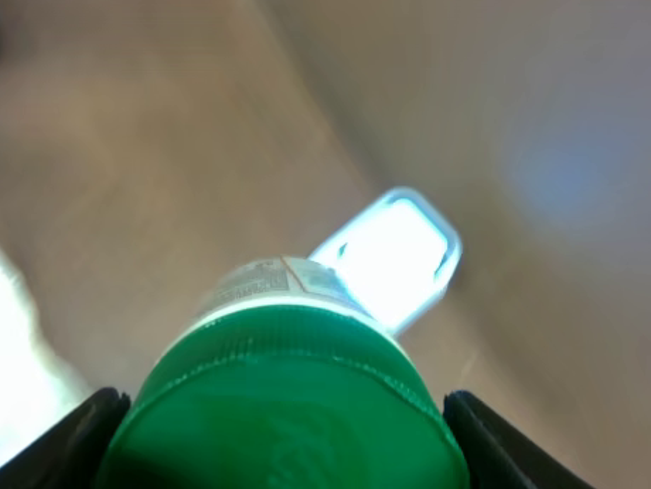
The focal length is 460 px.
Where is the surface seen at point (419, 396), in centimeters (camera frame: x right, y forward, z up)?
(1.5, 7.5, -2.5)

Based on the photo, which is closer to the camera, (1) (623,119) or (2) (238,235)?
(1) (623,119)

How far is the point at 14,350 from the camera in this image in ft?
1.086

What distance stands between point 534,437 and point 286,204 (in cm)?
31.9

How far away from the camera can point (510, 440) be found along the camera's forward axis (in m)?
0.075

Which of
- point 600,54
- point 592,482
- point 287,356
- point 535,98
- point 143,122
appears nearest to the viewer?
point 287,356

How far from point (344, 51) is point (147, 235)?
328mm

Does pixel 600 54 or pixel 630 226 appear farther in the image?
pixel 630 226

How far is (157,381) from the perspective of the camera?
0.239 ft

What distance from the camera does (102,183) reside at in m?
0.440

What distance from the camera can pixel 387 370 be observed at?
0.075 meters

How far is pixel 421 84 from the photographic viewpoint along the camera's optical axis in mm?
477

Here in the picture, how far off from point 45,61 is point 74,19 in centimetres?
7.8

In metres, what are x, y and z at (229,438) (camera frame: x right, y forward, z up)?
(-0.015, 0.070, -0.030)

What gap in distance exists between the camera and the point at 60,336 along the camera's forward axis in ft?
1.203

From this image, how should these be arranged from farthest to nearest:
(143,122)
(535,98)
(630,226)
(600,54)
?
(143,122) → (535,98) → (630,226) → (600,54)

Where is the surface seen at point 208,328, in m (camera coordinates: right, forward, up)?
(-0.021, 0.082, -0.015)

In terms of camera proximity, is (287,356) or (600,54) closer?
(287,356)

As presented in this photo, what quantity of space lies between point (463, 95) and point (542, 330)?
0.239m

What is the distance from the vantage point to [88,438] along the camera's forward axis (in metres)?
0.070

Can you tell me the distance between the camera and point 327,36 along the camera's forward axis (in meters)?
0.583

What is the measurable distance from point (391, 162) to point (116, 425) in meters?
0.492

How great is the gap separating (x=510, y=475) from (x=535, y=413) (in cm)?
41.9
